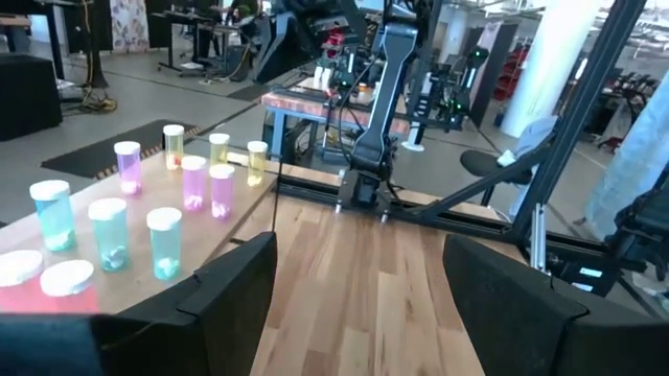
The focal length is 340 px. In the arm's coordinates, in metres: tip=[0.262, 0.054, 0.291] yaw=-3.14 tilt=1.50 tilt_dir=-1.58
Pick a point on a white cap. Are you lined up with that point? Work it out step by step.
White cap: at (22, 265)
Going straight down, the gripper lands: below the picture
Offset right in the picture ≈ -0.195 m
Offset up in the picture ≈ 0.080 m
Picture right, in the arm's axes = (cos(yaw), sin(yaw)) = (cos(-3.14), sin(-3.14)) = (-1.000, -0.002)
Picture up, in the arm's axes = (-sin(yaw), cos(yaw)) = (0.002, -1.000)
Move = offset right × picture right + offset up × picture up = -0.195 × (-1.000, -0.002) + 0.080 × (0.002, -1.000) = (0.195, -0.080) m
Goal = tip + move = (0.262, 0.054) + (0.195, -0.080) = (0.457, -0.026) m
Distance to move = √(0.195² + (-0.080)²) = 0.211 m
Lined up (within 0.02 m)? 0.211 ≥ 0.02, so no
